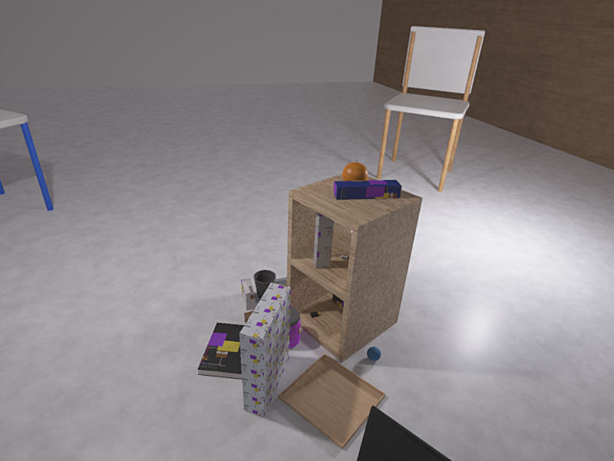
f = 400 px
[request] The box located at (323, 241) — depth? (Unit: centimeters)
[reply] 116
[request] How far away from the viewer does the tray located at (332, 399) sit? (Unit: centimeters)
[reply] 109
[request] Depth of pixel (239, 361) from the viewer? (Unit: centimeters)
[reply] 116
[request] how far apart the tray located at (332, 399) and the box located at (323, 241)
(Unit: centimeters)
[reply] 44
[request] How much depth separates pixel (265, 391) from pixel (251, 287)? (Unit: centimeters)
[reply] 37
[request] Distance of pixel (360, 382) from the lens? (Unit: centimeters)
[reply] 114
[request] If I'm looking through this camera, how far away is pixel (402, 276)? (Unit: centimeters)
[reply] 125
